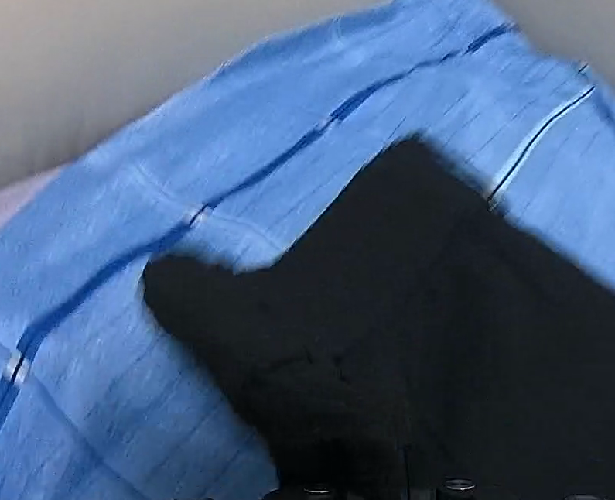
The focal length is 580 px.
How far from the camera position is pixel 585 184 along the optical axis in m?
0.329

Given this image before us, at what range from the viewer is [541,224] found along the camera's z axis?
28.2cm

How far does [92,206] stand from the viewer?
248mm

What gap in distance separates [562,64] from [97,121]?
0.398 meters

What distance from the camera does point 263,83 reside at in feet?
1.134

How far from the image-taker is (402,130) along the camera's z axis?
0.324 meters

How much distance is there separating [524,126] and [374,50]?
120 millimetres

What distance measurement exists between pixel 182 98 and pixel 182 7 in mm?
73

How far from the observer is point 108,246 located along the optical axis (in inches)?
9.09

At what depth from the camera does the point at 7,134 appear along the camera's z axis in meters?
0.281

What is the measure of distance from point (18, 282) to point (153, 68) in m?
0.164

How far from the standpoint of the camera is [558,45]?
50.9 cm

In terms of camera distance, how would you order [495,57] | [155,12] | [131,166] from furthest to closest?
[495,57], [155,12], [131,166]

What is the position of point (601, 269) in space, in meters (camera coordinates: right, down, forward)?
(0.146, 0.007, 0.264)

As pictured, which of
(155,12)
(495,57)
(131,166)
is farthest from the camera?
(495,57)

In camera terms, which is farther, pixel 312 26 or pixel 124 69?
pixel 312 26

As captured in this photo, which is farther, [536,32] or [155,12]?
[536,32]

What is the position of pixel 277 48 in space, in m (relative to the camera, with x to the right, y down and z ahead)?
(-0.023, -0.134, 0.370)

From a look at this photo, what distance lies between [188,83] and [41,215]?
135 mm

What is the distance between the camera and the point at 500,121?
1.184 ft

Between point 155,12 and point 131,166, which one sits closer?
point 131,166

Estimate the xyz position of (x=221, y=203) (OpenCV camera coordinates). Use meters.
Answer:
(-0.039, -0.021, 0.263)

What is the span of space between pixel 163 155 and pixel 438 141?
14.9cm
